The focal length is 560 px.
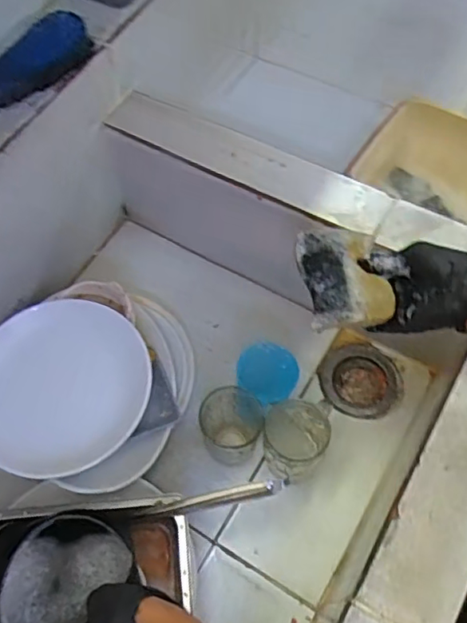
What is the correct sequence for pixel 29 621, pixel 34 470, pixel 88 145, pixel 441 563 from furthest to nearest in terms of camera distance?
1. pixel 88 145
2. pixel 34 470
3. pixel 29 621
4. pixel 441 563

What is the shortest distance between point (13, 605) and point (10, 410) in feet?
0.704

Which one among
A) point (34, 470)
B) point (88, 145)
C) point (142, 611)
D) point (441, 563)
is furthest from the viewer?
point (88, 145)

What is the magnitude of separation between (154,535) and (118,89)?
57.7 cm

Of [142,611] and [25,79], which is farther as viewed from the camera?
[25,79]

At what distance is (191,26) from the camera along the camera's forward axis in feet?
3.922

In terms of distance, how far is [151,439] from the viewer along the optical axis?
27.14 inches

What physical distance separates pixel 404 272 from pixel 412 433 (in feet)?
1.037

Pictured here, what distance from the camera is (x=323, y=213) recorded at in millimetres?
697

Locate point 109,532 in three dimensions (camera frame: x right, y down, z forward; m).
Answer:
(-0.143, 0.256, 0.630)

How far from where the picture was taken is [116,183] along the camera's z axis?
0.783m

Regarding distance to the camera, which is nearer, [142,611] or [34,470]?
[142,611]

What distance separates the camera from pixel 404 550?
19.67 inches

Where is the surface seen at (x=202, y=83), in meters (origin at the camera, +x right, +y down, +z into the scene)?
(-0.073, -0.528, 1.321)

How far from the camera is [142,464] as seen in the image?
0.689 meters

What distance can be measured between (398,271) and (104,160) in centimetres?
43.0

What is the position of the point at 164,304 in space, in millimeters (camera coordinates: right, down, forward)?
(-107, -10, 856)

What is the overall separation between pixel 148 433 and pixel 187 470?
0.096 m

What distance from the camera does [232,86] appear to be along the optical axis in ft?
4.441

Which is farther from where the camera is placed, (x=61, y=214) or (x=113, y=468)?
(x=61, y=214)

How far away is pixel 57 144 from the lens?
2.385 feet

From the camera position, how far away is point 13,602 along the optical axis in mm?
590

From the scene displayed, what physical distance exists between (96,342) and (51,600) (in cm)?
29.2
